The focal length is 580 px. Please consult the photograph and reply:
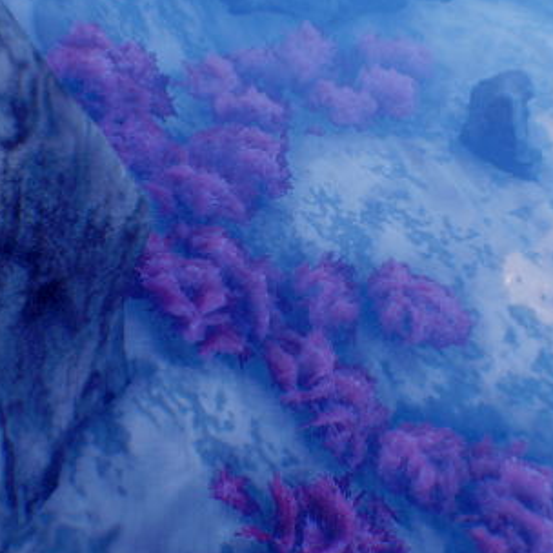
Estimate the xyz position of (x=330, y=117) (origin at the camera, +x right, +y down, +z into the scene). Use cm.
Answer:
(103, -301, 1056)

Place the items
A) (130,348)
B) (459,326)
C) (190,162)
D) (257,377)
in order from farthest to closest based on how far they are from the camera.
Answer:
(459,326) > (190,162) > (257,377) > (130,348)

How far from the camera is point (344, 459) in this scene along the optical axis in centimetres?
675

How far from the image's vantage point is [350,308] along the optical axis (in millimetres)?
7807

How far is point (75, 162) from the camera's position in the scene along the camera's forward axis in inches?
131

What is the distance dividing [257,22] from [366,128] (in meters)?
3.40

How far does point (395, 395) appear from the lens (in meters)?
7.77

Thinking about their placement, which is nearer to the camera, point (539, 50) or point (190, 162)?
point (190, 162)

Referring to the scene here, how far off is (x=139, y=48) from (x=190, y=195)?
2.31m

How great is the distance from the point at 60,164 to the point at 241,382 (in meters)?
3.89

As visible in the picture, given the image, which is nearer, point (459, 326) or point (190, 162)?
point (190, 162)

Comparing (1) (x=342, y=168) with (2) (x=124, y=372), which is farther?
(1) (x=342, y=168)

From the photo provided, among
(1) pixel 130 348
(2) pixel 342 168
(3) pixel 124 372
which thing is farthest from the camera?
(2) pixel 342 168

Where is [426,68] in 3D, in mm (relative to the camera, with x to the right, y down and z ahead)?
(3374, -4671, 12258)

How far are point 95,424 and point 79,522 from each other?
767 millimetres

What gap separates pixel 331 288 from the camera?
8.02m

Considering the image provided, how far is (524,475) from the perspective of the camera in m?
6.57

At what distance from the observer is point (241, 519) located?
542 centimetres

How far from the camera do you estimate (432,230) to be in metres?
9.67

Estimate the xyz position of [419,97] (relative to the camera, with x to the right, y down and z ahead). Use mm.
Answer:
(3137, -3926, 12050)

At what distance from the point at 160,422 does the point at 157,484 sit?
1.88 ft

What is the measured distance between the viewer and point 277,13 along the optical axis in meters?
12.2

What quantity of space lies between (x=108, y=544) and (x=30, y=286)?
78.3 inches
